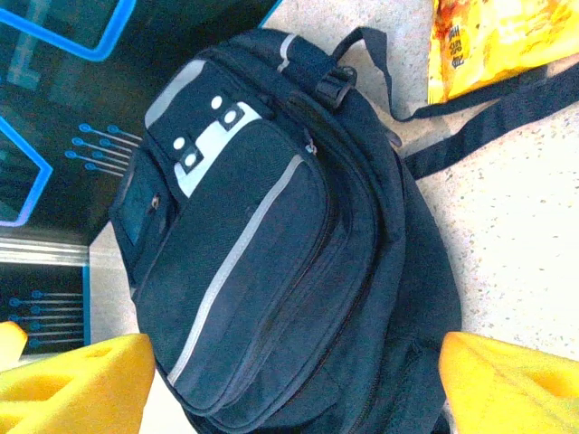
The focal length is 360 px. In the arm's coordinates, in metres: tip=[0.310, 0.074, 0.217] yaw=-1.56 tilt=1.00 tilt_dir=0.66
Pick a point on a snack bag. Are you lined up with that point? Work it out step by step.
Snack bag: pixel (498, 41)
Going straight down, the gripper lands at: (507, 330)
Offset right in the picture: about 0.032 m, ignoring height (the point only appears left of the landing spot because of the viewpoint)
Offset up in the picture: about 0.195 m
Picture right, in the arm's axes = (cos(yaw), sin(yaw)) = (cos(-1.56), sin(-1.56)) = (0.011, -1.000)
Picture up, in the arm's axes = (-sin(yaw), cos(yaw)) = (1.000, 0.011)
Move = offset right * picture right + offset up * picture up = 0.032 * (0.011, -1.000) + 0.195 * (1.000, 0.011) = (0.195, -0.030) m
New position = tip + move = (0.310, 0.074) + (0.195, -0.030) = (0.505, 0.044) m
Distance to move = sqrt(0.195^2 + (-0.030)^2) = 0.197 m
Lined up (within 0.02 m)? 0.197 >= 0.02, so no
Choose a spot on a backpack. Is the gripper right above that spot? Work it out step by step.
Backpack: pixel (271, 253)
Going straight down, the gripper lands at: (507, 330)
Offset right in the picture: about -0.109 m
Offset up in the picture: about 0.053 m
Picture right, in the arm's axes = (cos(yaw), sin(yaw)) = (cos(-1.56), sin(-1.56)) = (0.011, -1.000)
Picture up, in the arm's axes = (-sin(yaw), cos(yaw)) = (1.000, 0.011)
Move = offset right * picture right + offset up * picture up = -0.109 * (0.011, -1.000) + 0.053 * (1.000, 0.011) = (0.052, 0.110) m
New position = tip + move = (0.310, 0.074) + (0.052, 0.110) = (0.362, 0.184) m
Distance to move = sqrt(0.052^2 + 0.110^2) = 0.122 m
Lined up (within 0.02 m)? 0.122 >= 0.02, so no
